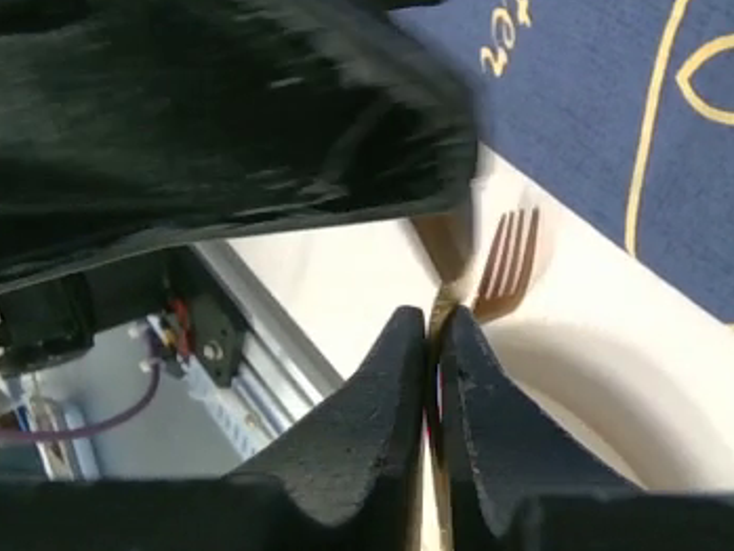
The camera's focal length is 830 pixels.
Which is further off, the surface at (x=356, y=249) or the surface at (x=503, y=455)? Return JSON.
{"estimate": "surface at (x=356, y=249)"}

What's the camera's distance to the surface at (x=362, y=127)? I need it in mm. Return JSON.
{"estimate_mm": 69}

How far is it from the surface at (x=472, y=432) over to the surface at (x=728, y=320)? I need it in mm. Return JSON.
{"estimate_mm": 194}

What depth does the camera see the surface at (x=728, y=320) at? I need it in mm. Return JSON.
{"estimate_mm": 254}

